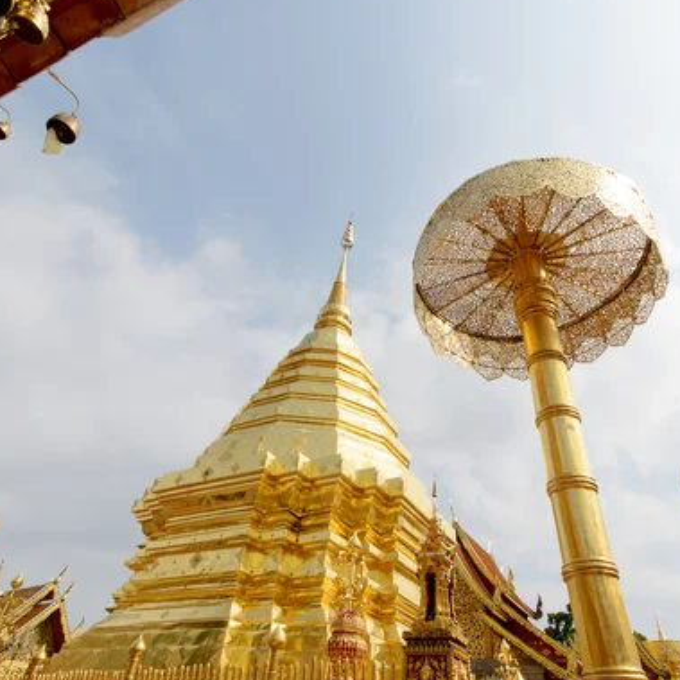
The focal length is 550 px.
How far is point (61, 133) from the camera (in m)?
2.77
